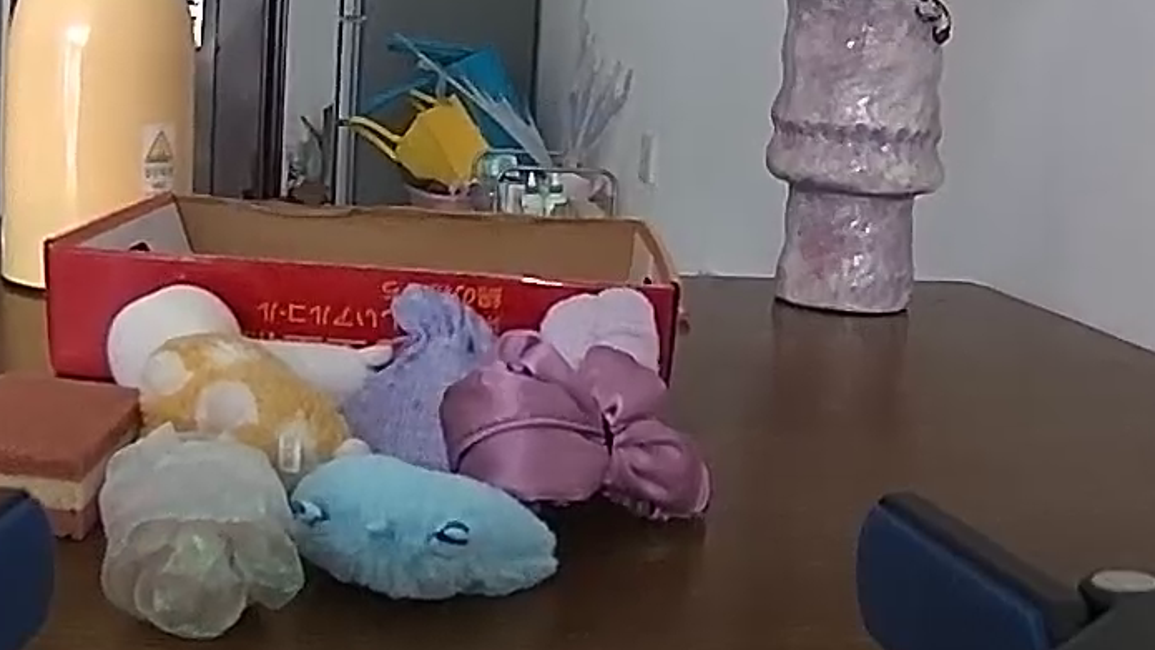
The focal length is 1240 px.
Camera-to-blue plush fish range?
Its depth is about 38.1cm.
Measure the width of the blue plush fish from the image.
It's about 4.3cm across.
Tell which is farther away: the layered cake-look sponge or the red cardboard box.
The red cardboard box is further away.
